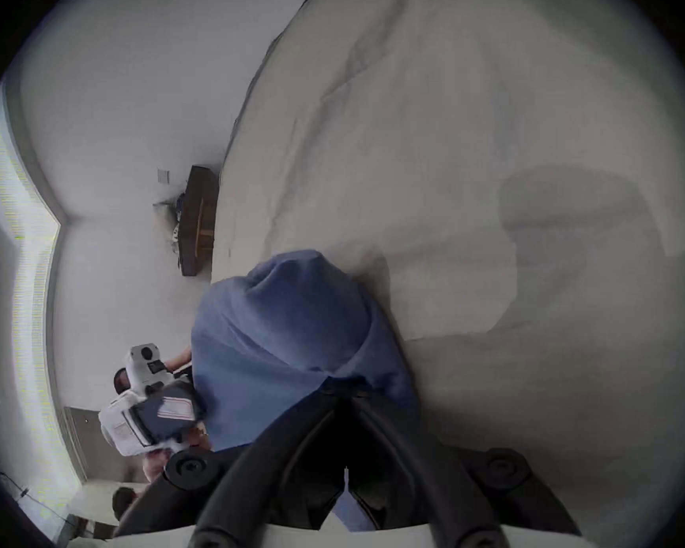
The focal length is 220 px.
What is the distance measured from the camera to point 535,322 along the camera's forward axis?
46 millimetres

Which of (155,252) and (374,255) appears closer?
(374,255)

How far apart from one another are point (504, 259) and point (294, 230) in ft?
0.483

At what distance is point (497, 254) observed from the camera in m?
0.057

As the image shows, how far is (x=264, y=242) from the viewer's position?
0.775ft

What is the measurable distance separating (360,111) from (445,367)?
0.140 m

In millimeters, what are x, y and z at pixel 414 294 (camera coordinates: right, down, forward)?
(28, 8, 83)

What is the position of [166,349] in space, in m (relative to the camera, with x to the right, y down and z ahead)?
(-1.737, 0.716, 1.686)

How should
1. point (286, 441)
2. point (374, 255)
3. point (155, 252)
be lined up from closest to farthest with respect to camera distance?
point (286, 441), point (374, 255), point (155, 252)

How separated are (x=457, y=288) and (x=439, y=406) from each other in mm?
45

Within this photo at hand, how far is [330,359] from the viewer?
0.090m

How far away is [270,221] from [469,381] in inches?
8.62

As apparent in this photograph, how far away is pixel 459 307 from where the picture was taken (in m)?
0.066

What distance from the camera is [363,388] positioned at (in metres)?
0.085

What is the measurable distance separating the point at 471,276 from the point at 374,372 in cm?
5.2

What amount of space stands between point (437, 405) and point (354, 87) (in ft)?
0.608

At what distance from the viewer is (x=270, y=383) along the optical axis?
0.117 meters

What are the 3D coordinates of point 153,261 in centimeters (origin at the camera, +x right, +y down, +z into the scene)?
(-192.5, -14.4, 177.0)

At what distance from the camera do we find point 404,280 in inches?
3.43

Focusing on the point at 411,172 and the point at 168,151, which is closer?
the point at 411,172

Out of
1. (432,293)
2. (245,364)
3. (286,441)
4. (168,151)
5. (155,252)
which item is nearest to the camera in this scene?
(286,441)

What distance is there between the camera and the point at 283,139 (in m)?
0.225

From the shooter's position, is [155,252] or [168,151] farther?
[155,252]
